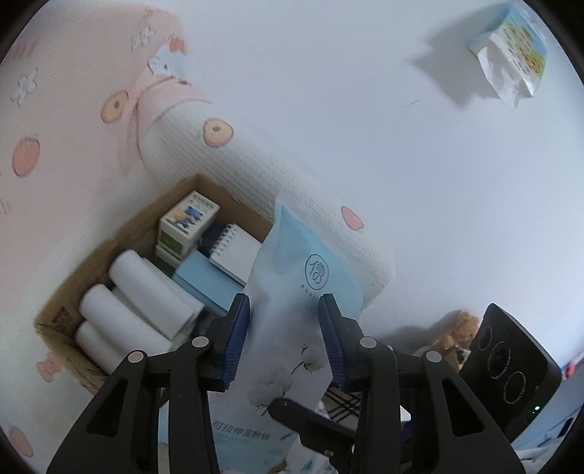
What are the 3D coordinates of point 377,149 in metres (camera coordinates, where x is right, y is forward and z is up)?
(0.168, 0.378, 0.179)

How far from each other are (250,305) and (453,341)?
2.329ft

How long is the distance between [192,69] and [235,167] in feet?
0.871

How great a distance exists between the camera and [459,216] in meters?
0.399

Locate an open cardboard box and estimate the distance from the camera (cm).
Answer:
(120, 233), 17.8 cm

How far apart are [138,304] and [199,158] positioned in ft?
0.823

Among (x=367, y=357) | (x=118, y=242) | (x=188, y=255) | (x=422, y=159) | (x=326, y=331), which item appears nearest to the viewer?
(x=367, y=357)

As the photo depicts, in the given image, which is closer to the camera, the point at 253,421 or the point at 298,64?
the point at 253,421

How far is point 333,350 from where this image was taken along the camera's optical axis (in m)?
0.083

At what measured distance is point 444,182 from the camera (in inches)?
14.71

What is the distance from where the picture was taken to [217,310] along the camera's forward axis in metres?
0.247

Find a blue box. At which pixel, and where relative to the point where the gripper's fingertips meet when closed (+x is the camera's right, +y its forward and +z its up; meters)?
(203,281), offset (-0.103, 0.124, -0.012)

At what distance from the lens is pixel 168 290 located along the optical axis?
0.198m

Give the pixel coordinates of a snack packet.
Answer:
[510, 54]

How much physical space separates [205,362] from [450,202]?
51.7 centimetres

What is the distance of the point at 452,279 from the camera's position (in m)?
0.488

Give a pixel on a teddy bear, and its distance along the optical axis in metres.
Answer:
(460, 331), 0.502 metres

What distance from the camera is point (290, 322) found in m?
0.114

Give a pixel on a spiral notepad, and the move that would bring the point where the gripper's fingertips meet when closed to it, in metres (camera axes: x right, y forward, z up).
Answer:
(237, 251), offset (-0.070, 0.164, 0.023)

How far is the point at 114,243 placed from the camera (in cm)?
17.2

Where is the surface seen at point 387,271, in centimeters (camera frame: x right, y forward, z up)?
(17.6, 37.3, -5.1)

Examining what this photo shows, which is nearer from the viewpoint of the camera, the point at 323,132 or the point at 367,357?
the point at 367,357
